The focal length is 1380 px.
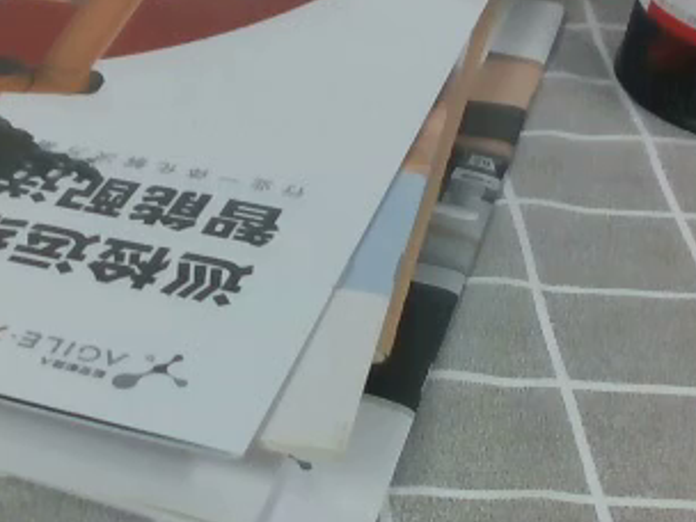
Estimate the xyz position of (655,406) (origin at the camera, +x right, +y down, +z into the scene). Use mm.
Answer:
(74, 35, 343)

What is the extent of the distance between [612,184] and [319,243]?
116 millimetres

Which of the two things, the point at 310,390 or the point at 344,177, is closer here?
the point at 310,390

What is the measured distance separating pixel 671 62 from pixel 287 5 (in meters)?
0.12

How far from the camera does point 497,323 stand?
0.36m

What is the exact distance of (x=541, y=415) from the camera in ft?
1.10

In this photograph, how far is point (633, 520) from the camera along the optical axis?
0.31 metres

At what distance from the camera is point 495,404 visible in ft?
1.10

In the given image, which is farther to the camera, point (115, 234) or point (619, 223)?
point (619, 223)

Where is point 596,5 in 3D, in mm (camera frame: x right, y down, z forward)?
(88, -90, 524)

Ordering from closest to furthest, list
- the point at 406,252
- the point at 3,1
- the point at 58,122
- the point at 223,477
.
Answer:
1. the point at 223,477
2. the point at 406,252
3. the point at 58,122
4. the point at 3,1

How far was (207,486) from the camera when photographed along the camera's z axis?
291mm

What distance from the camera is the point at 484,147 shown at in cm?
42.6

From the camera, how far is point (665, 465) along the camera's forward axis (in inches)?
12.83

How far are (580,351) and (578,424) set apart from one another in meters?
0.03

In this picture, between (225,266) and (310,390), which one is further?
(225,266)

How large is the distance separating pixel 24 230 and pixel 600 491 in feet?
0.50

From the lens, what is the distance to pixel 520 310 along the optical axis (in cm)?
36.8

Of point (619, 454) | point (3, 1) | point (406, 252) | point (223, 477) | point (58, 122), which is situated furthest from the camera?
point (3, 1)

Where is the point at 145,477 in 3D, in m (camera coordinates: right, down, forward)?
(-0.043, 0.046, 0.291)

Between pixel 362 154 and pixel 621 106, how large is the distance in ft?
0.38

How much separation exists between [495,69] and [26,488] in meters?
0.24

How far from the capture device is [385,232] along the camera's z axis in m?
0.35
